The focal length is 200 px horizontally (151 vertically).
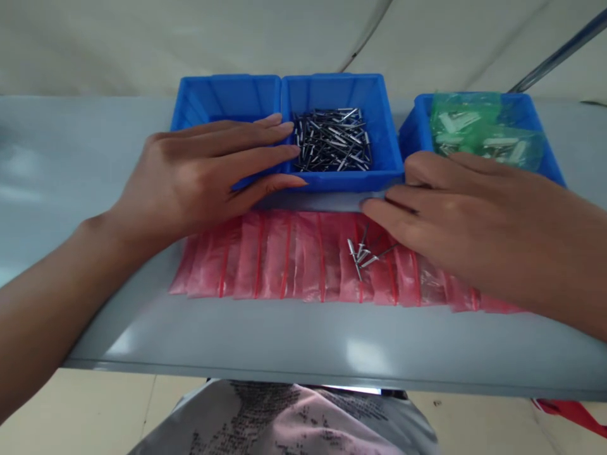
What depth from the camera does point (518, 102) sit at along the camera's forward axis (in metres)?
0.186

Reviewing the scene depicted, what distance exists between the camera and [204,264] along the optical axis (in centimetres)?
16.6

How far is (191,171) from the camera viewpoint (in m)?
0.100

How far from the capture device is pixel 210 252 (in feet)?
0.559

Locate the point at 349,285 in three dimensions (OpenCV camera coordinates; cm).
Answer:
(3.7, 6.3, 16.6)

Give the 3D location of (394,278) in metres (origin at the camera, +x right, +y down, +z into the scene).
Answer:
(0.075, 0.056, 0.167)

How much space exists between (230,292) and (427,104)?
276 millimetres

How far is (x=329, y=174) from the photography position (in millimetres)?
159

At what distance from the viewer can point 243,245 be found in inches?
6.81

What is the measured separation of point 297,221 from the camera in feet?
0.612

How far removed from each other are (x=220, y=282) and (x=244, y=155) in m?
0.130

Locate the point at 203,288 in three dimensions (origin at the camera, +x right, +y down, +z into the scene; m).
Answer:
(-0.082, 0.066, 0.162)

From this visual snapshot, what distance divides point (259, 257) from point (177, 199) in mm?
89

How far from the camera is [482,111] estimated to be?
17.8 cm

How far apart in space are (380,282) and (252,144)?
170mm

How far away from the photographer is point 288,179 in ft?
0.500
